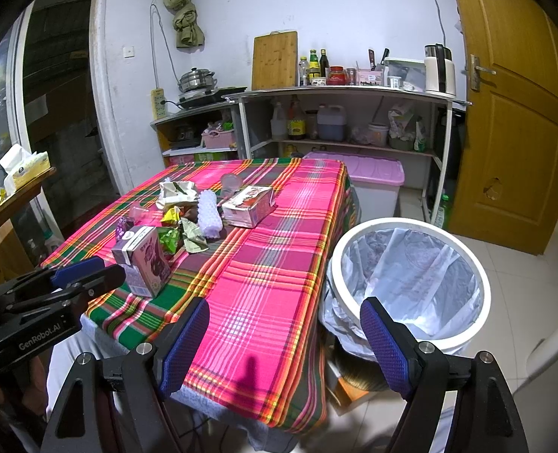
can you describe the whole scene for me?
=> a table with a red, green and yellow plaid cloth has a bunch of boxes and wrappers gathered toward its far left side, and a round white bin with a clear liner stands to its right. behind them a metal-framed shelf holds bottles, containers and a cutting board, with a yellowish wooden door on the right. black gripper parts show along the bottom and left edges.
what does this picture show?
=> a robot gripper's view of a kitchen-like room with a plaid-covered table of packages, a lined white bin and a shelf of kitchen stuff.
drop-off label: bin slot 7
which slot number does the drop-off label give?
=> slot 7
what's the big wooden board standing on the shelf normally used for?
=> chopping food on
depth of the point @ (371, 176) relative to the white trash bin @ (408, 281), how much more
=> 23.3 inches
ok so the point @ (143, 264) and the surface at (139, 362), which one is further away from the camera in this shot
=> the point @ (143, 264)
